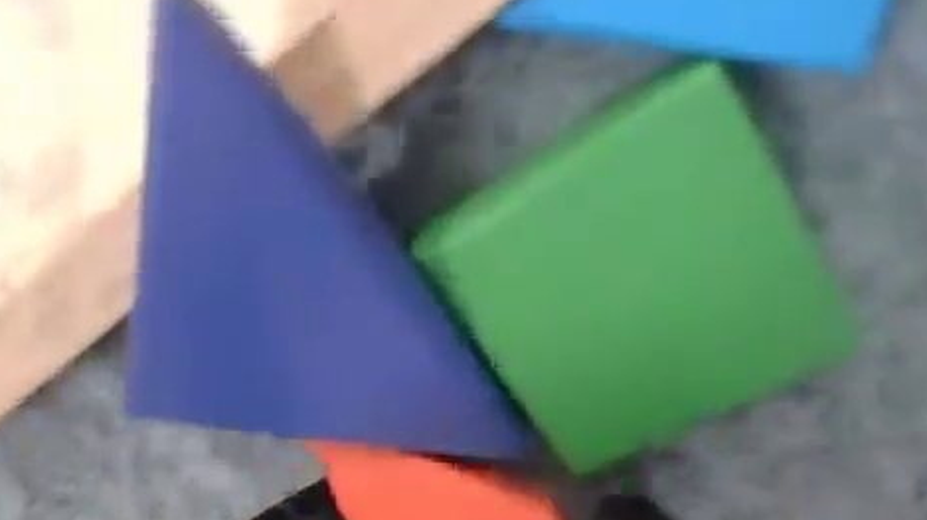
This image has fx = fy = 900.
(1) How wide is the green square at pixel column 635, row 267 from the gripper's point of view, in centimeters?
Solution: 3.4 cm
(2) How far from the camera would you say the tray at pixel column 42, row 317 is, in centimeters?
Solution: 10.0 cm
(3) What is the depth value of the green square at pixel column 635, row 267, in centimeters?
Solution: 9.1 cm
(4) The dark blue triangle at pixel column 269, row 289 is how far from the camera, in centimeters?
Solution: 7.4 cm
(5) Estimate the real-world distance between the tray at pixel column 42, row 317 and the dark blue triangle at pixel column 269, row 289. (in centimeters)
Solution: 3.9 cm
